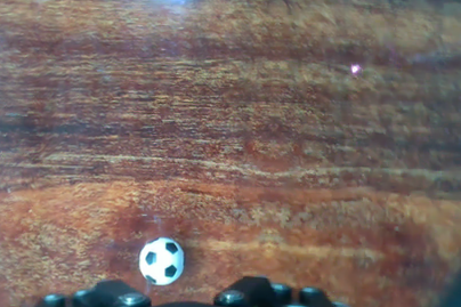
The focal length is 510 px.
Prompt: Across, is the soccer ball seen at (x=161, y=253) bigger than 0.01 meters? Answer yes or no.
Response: Yes

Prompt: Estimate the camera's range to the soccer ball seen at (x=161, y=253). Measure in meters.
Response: 0.393 meters

